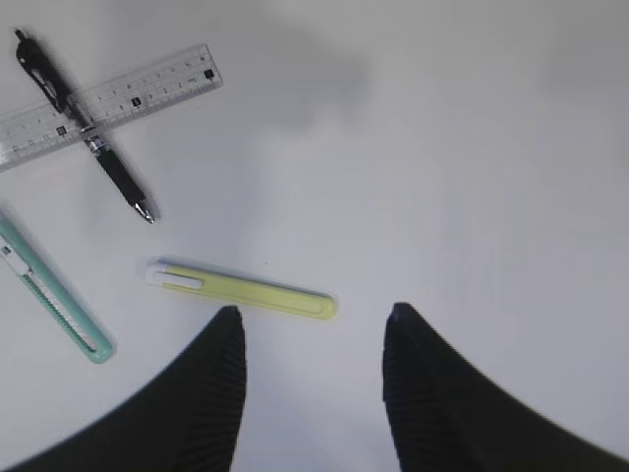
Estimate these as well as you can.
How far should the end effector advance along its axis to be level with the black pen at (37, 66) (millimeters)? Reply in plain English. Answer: The forward offset of the black pen at (37, 66) from the gripper's fingertips along the gripper's pointing direction is 224 mm.
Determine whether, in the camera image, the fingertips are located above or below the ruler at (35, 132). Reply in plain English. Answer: In the camera image, the fingertips are below the ruler at (35, 132).
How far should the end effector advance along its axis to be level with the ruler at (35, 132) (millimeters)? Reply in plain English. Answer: The forward offset of the ruler at (35, 132) from the gripper's fingertips along the gripper's pointing direction is 207 mm.
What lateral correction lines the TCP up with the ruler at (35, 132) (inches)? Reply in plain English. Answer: The left-right offset of the ruler at (35, 132) with respect to the end effector is 7 in left.
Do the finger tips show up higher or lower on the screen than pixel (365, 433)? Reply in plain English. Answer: The finger tips are higher in the picture.
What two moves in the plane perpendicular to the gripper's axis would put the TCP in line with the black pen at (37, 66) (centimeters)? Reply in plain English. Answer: The in-plane displacement from the gripper axis to the black pen at (37, 66) amounts to 17 cm left and 3 cm up.
